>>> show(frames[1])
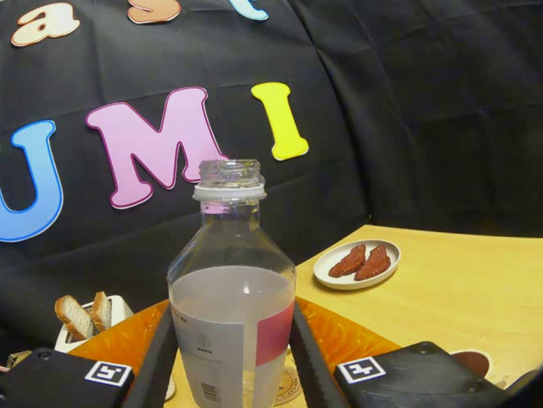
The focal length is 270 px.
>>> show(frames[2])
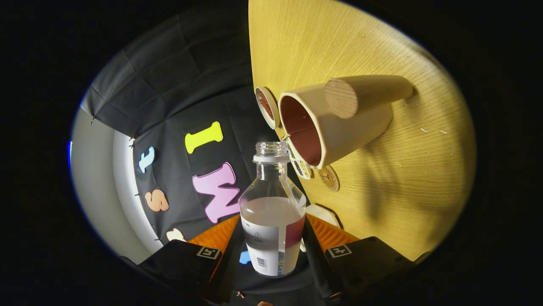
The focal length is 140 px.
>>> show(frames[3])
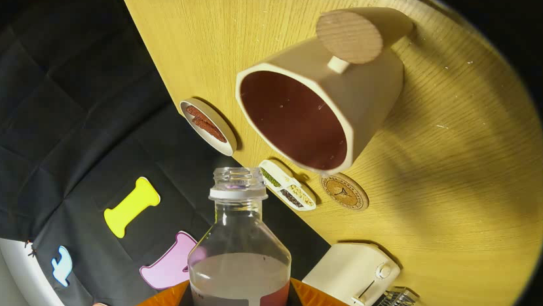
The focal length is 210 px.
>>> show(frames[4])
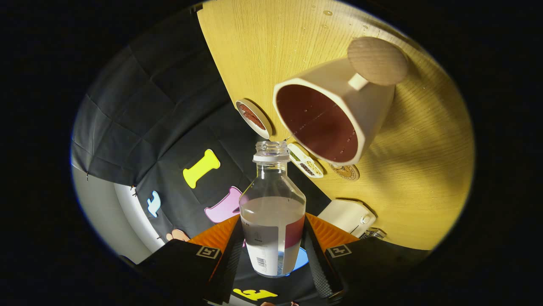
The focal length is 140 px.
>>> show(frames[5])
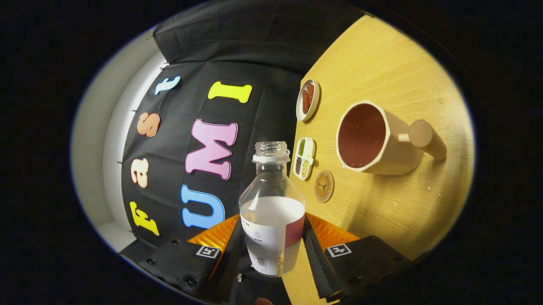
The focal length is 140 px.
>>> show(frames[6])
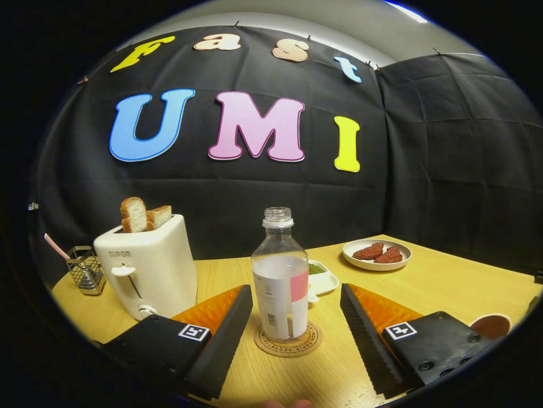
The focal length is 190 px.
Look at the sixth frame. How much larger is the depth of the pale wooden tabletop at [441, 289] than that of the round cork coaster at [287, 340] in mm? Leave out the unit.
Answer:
43
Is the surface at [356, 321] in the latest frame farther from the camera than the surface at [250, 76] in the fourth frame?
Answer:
No
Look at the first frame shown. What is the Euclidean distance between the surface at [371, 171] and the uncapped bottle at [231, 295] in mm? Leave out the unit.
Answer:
1117
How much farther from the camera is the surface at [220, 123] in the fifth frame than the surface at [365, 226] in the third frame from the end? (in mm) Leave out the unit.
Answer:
411
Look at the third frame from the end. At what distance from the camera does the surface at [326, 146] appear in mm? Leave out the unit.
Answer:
134
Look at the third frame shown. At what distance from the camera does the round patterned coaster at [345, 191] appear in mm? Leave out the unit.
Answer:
356
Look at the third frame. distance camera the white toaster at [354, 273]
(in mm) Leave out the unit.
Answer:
373
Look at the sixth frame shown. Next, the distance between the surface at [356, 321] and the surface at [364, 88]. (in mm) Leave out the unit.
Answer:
1308
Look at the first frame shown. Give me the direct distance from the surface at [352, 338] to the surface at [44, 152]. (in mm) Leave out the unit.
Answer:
701
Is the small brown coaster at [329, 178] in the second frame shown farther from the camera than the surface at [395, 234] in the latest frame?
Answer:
No
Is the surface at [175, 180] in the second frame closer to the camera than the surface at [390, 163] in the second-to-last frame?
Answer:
No
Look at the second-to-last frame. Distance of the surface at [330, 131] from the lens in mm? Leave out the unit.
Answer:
400
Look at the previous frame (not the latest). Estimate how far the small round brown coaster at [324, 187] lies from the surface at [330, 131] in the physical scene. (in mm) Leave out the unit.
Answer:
194
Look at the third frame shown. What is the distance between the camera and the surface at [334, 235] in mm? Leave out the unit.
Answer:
577
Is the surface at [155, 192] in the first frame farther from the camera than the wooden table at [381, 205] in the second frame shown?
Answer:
Yes
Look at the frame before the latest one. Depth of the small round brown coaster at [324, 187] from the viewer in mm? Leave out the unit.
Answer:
357
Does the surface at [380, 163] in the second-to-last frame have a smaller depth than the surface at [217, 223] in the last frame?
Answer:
Yes
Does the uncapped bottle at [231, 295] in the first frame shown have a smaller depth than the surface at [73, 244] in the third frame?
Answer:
Yes
